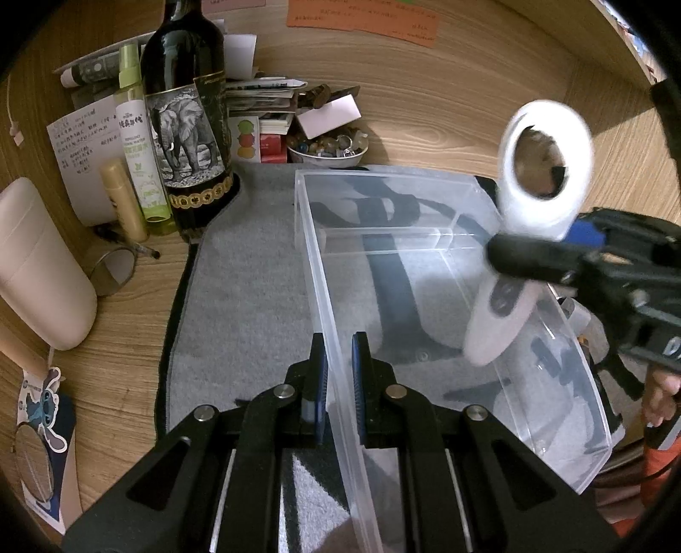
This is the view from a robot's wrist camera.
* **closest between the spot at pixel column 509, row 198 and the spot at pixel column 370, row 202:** The spot at pixel column 509, row 198
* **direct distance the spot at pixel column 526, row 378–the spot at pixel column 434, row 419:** 0.179 m
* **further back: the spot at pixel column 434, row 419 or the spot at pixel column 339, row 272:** The spot at pixel column 339, row 272
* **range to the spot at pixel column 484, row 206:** 0.198 m
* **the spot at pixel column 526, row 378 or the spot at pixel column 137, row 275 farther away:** The spot at pixel column 137, row 275
